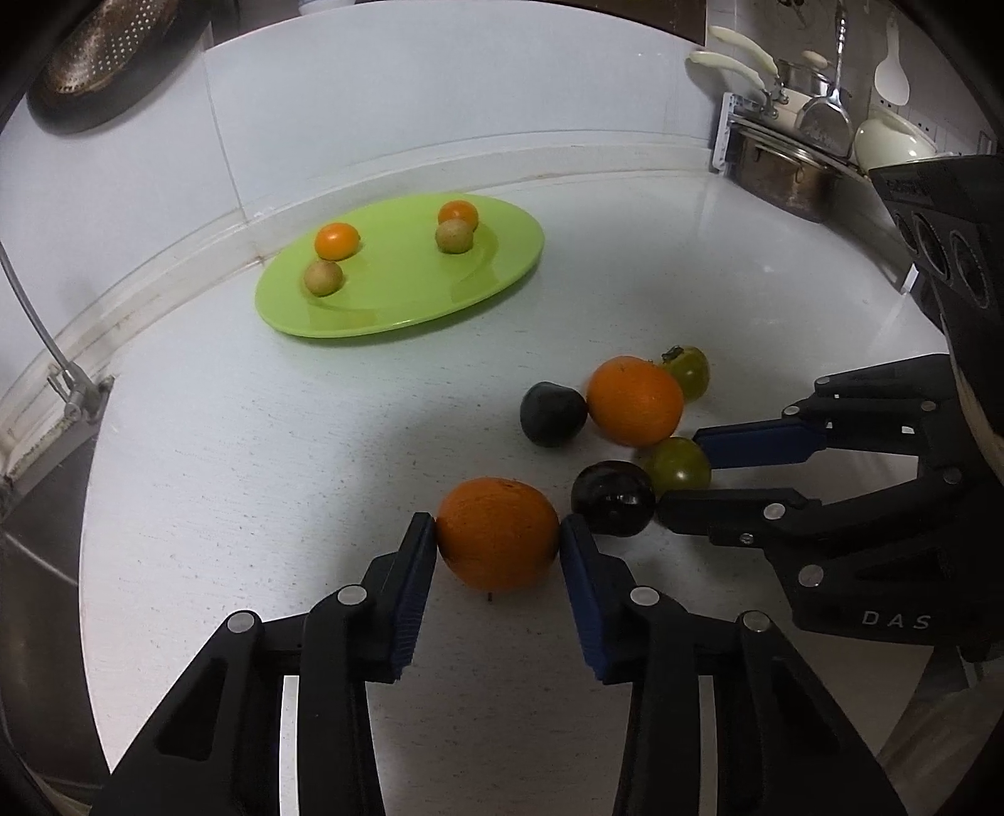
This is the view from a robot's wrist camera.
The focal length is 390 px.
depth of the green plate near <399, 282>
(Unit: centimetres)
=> 24.5
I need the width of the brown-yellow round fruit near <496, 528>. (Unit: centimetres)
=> 3.6
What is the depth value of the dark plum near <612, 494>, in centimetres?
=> 12.4
